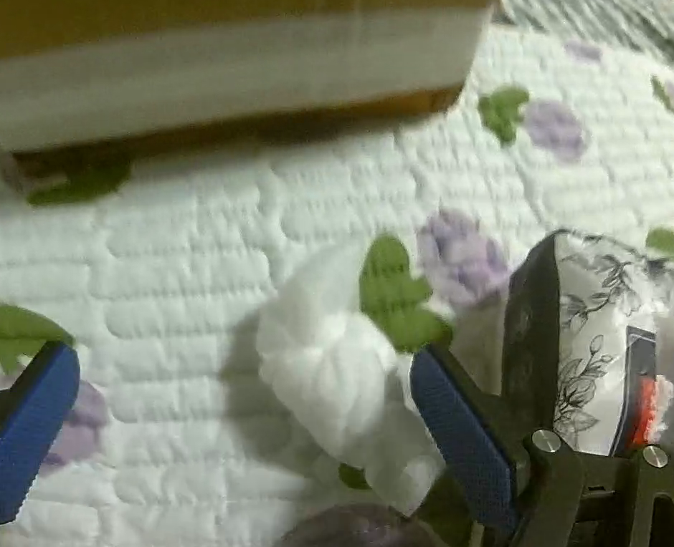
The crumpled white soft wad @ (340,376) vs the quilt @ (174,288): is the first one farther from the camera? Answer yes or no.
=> no
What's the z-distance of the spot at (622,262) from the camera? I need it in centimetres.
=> 11.0 cm
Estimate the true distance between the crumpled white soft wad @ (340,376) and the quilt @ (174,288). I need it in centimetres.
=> 6.7 cm
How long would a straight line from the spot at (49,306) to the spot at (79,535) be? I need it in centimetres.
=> 8.3 cm
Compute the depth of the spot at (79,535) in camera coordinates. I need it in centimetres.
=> 10.6 cm
